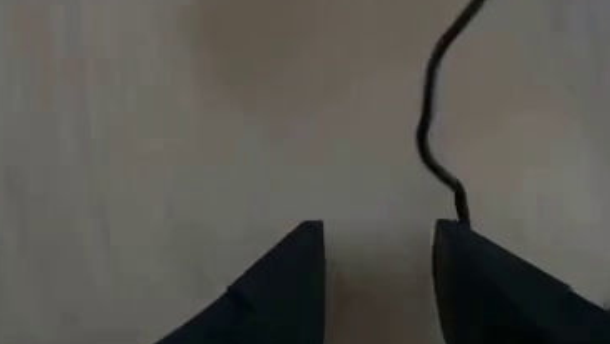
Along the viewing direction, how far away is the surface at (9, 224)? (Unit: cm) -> I'd estimate 11.6 cm.
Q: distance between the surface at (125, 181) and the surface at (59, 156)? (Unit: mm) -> Looks like 16 mm.
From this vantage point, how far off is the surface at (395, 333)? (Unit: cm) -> 11.0 cm, roughly.
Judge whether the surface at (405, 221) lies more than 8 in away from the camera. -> No
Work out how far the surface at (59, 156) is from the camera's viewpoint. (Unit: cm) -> About 12.0 cm from the camera.
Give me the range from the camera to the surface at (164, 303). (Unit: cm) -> Around 11.2 cm.
